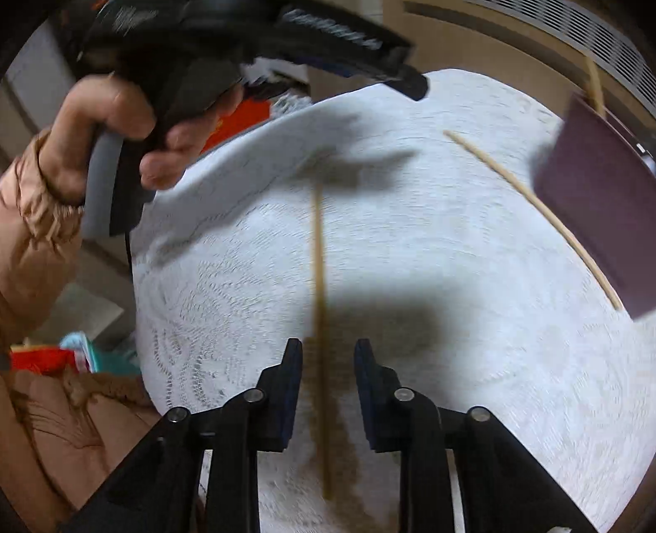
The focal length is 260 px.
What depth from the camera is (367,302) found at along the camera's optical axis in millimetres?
147

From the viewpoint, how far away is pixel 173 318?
0.520ft

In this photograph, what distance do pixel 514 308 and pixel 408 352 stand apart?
3.08 inches

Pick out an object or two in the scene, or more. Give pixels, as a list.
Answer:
- white lace-covered counter (455,330)

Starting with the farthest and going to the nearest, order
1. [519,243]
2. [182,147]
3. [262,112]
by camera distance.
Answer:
1. [262,112]
2. [519,243]
3. [182,147]

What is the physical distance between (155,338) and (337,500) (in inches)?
6.43

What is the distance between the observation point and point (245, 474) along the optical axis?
0.044 meters

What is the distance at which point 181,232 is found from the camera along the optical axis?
0.636ft

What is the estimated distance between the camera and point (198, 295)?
16.4cm

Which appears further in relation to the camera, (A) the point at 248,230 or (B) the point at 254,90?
(B) the point at 254,90

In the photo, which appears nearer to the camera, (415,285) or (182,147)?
(182,147)

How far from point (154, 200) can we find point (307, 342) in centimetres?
22.3

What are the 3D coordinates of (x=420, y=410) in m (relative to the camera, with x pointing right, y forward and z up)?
(0.028, 0.066, -0.044)

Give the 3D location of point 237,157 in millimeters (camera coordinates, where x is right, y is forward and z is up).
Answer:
(-89, 228, 109)

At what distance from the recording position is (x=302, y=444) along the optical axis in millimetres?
114

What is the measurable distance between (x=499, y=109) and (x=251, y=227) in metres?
0.336

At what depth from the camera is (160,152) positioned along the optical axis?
0.321 ft

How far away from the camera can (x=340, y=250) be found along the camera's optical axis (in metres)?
0.165
